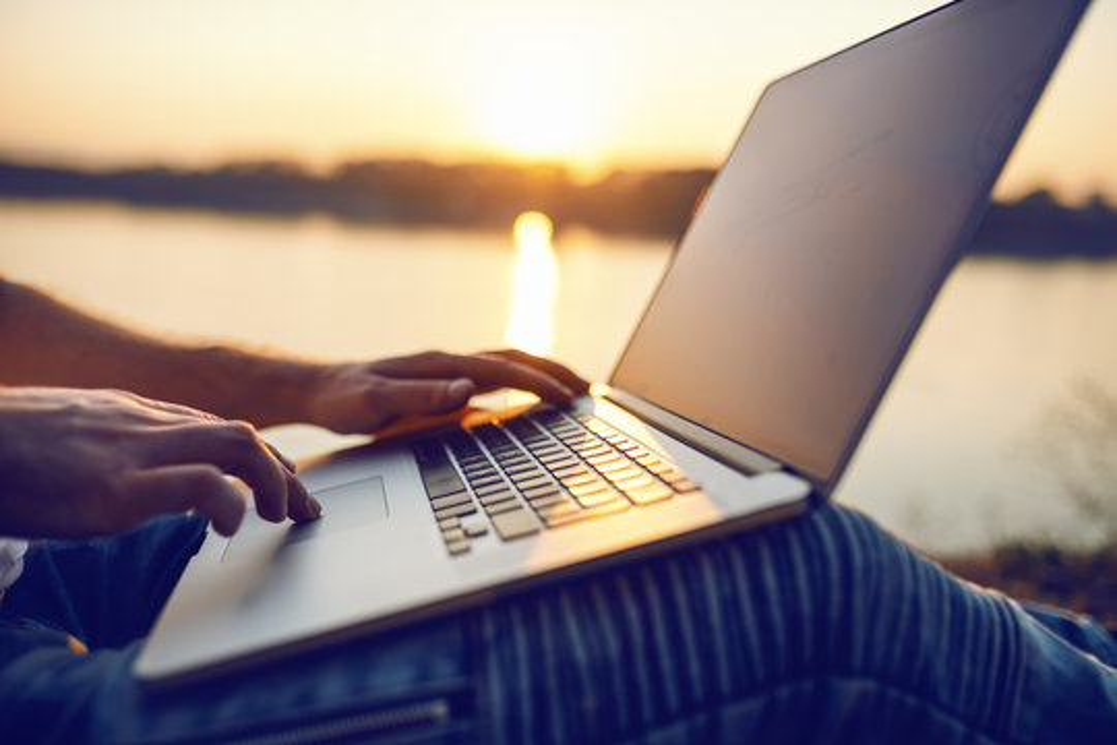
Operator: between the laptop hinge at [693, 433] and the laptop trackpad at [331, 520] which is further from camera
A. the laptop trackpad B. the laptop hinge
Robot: B. the laptop hinge
